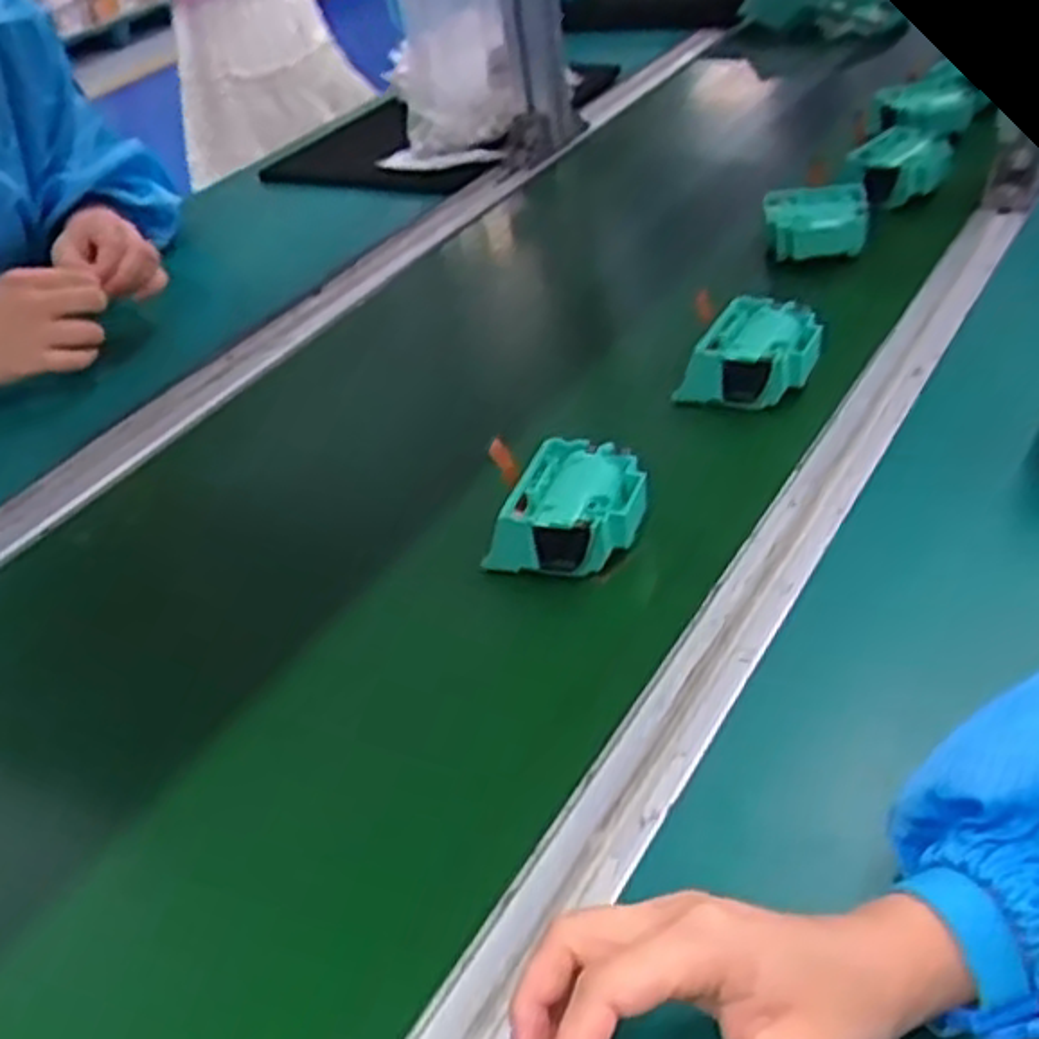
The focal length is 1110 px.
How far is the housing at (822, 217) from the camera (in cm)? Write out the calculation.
Endpoints: (764, 222), (868, 222)
Physical size ≈ 7.8 cm
Size in pixels = 868 − 764 = 104 px
Depth = focal length × physical size / size in pixels = 1110 × 7.8 / 104 = 83.2 cm
